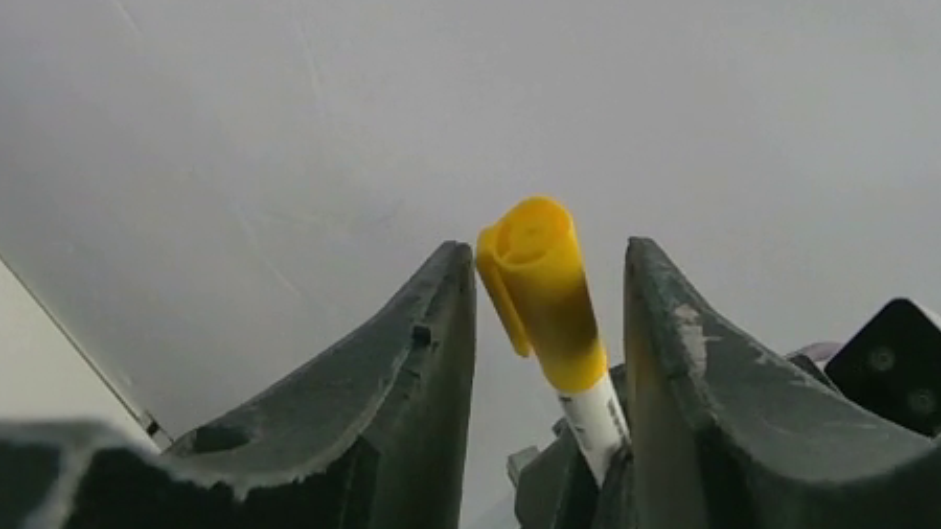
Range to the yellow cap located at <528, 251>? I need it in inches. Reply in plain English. Close to 4.9 inches.
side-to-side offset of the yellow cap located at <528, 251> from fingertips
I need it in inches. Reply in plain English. 0.1 inches left, roughly.
